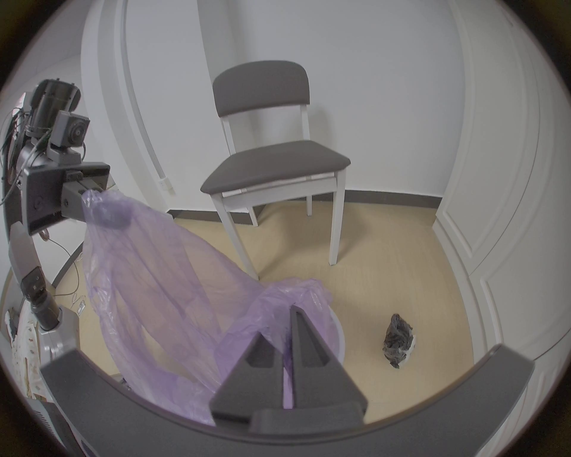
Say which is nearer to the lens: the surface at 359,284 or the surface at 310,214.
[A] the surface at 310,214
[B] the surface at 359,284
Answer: [B]
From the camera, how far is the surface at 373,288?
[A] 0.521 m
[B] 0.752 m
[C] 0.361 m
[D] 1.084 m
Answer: [A]
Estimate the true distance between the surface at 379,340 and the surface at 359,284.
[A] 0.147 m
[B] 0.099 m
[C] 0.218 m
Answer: [C]
